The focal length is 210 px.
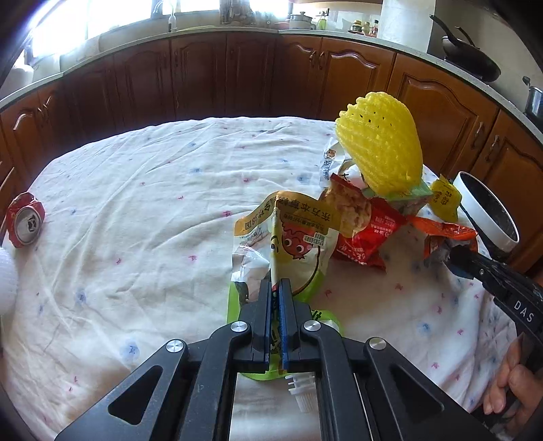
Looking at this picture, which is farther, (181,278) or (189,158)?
(189,158)

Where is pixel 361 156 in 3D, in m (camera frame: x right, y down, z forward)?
(0.073, -0.062, 0.161)

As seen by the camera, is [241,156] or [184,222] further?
[241,156]

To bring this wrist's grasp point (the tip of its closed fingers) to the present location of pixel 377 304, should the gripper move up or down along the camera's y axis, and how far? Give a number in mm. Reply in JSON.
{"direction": "down", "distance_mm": 33}

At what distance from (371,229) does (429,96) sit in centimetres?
79.5

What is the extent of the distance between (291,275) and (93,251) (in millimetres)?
210

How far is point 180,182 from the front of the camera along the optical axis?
253 mm

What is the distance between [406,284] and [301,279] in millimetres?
135

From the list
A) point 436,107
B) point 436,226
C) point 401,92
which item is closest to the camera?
point 436,226

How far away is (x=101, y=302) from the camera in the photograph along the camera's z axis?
136 millimetres

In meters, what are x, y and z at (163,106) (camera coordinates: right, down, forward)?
(-0.696, -0.776, 1.021)

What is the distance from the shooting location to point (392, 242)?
0.22 metres

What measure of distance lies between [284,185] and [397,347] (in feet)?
0.72

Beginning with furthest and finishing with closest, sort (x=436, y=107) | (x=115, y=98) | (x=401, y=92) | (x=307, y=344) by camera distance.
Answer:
(x=115, y=98)
(x=401, y=92)
(x=436, y=107)
(x=307, y=344)

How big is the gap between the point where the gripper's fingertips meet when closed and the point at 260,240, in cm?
3.0

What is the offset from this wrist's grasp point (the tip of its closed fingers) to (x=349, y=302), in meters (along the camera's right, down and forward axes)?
(0.066, 0.029, 0.041)

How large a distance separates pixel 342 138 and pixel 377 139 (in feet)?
0.11

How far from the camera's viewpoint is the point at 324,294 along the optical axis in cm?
17.6

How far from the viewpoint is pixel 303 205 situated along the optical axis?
138mm

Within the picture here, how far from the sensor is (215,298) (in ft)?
0.55

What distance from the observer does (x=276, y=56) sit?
3.520ft

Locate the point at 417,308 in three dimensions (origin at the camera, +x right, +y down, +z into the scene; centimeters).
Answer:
(14.0, 7.7, 16.4)

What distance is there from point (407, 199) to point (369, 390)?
194mm

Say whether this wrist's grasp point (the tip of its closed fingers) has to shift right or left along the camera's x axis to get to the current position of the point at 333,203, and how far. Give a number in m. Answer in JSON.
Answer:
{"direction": "right", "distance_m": 0.051}

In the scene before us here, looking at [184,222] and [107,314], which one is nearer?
[107,314]

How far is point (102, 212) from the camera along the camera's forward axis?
203mm

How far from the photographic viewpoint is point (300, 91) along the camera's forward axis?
3.834 ft
